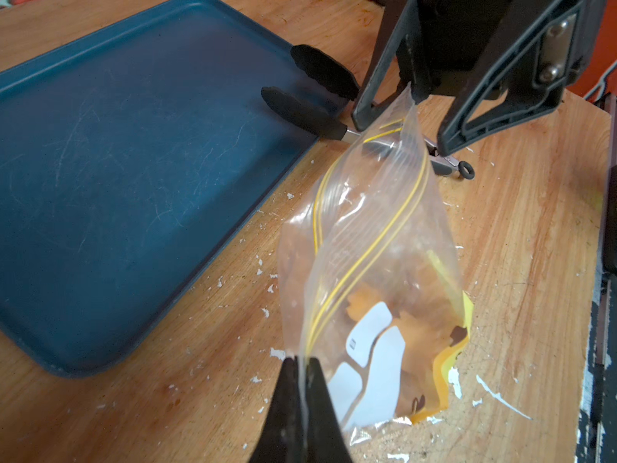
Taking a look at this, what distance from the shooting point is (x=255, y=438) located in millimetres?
177

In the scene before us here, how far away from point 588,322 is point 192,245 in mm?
390

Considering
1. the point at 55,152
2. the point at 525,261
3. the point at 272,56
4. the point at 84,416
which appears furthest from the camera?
the point at 272,56

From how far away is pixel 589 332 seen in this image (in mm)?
262

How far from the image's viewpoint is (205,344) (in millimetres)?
193

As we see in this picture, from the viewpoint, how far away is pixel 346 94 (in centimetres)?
32.0

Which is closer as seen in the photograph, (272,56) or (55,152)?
(55,152)

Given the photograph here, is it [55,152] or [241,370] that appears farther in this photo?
[55,152]

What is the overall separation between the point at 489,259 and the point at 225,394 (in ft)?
0.905

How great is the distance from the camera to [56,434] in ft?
0.521

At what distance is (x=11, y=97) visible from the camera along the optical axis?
239 mm

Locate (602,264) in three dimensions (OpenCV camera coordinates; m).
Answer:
(0.343, 0.035, 0.308)

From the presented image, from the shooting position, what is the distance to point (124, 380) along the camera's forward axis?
175 mm

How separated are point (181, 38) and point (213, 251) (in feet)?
0.914

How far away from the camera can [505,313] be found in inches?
9.96

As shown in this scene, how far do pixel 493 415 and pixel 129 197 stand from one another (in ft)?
1.131

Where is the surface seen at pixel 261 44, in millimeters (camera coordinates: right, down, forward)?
(-64, -239, 345)

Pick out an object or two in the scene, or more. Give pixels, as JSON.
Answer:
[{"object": "resealable bag", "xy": [370, 249]}, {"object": "cookies", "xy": [422, 332]}]
